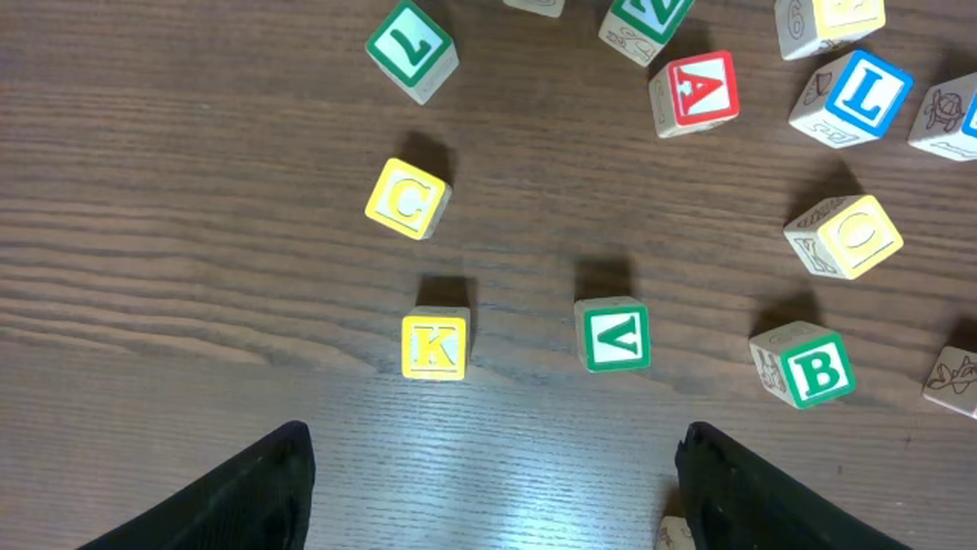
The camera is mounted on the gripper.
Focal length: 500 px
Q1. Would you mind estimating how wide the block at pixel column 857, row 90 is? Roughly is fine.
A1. Approximately 42 millimeters

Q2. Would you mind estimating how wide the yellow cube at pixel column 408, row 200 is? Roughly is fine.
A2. Approximately 33 millimeters

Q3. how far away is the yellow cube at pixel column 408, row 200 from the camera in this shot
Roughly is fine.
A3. Approximately 229 millimeters

